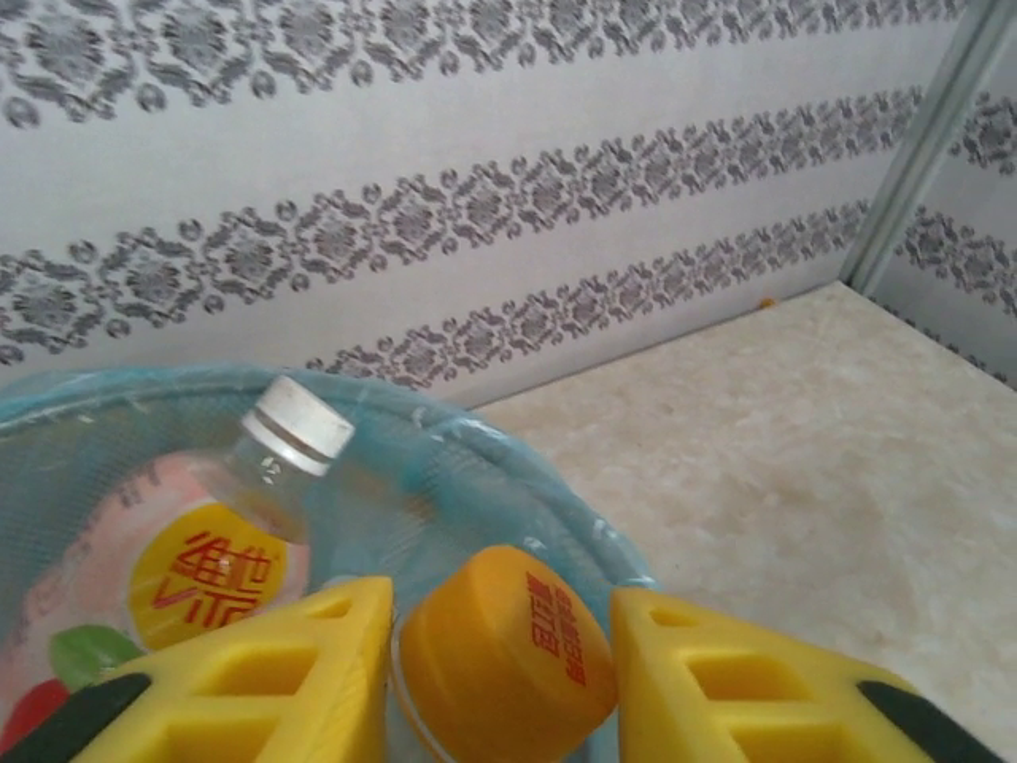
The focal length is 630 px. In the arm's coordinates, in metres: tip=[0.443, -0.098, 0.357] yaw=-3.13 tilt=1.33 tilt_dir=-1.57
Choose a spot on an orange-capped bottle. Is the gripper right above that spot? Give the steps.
Orange-capped bottle: at (506, 649)
Spot straight below the gripper: (503, 614)
Error right in the image: about 0.000 m
Error up in the image: about -0.010 m
Image right, in the arm's axes = (cos(yaw), sin(yaw)) = (cos(-3.13), sin(-3.13)) = (-1.000, -0.012)
Image up, in the arm's axes = (-sin(yaw), cos(yaw)) = (0.012, -1.000)
Move = error right * image right + error up * image up = 0.000 * (-1.000, -0.012) + (-0.010) * (0.012, -1.000) = (0.000, 0.010) m
New position = tip + move = (0.443, -0.098) + (0.000, 0.010) = (0.443, -0.088) m
Distance to move = sqrt(0.000^2 + 0.010^2) = 0.010 m
Lined up (within 0.02 m)? 0.010 < 0.02, so yes
